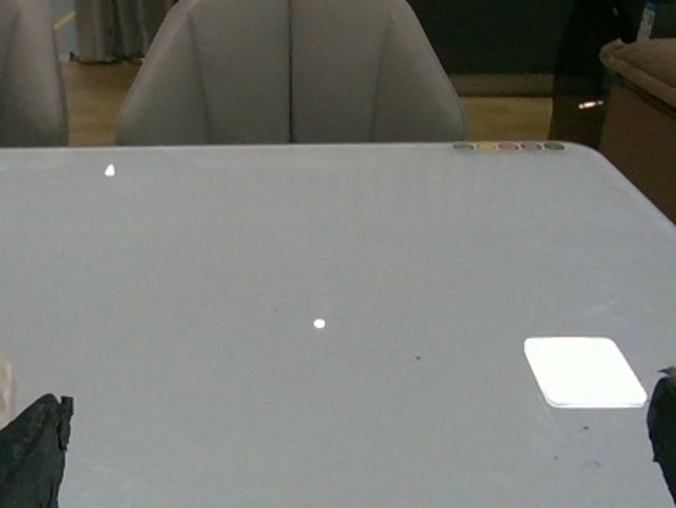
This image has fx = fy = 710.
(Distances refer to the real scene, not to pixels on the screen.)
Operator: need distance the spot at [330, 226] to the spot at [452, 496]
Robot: 0.340 m.
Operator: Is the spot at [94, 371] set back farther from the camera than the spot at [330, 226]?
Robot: No.
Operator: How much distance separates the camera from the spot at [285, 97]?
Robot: 0.991 m.
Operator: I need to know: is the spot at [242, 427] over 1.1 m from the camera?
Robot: No.
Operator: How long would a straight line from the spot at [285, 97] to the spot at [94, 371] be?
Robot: 0.591 m.
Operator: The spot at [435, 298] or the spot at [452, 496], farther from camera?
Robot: The spot at [435, 298].
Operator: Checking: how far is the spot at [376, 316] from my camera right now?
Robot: 0.572 m.
